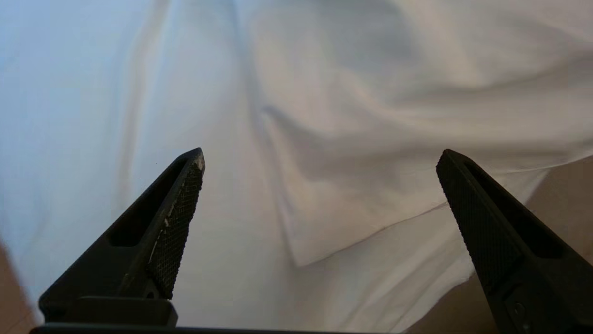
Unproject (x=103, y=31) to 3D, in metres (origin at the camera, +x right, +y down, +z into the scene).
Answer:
(-0.136, -0.095, 0.217)

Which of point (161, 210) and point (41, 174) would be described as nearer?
point (161, 210)

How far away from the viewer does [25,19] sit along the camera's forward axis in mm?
221

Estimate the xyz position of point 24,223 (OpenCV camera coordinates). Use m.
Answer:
(-0.181, 0.038, 0.203)

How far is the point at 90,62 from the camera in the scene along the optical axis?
0.21m

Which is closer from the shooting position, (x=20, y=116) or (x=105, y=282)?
(x=105, y=282)

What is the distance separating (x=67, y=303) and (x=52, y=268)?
17.0 cm

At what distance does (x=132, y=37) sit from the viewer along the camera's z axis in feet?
0.70

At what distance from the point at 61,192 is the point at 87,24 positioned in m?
0.12

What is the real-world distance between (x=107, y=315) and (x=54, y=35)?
0.24 m

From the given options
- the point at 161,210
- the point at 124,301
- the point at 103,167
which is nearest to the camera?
the point at 124,301

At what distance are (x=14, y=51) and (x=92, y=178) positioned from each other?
11.6 centimetres

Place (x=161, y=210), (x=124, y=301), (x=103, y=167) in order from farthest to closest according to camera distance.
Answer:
(x=103, y=167), (x=161, y=210), (x=124, y=301)

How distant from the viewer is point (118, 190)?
187 mm

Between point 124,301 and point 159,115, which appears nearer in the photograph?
point 124,301

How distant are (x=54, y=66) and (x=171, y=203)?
0.622 ft

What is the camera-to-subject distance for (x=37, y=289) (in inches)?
7.97

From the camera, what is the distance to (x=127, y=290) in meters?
0.07

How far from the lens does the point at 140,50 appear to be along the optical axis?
0.21 m

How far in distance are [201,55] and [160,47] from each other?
0.03m

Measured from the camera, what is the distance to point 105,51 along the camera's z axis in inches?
8.42

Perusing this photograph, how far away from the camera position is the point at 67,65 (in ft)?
0.70

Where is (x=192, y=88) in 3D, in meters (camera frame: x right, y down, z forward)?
(-0.064, -0.049, 0.192)
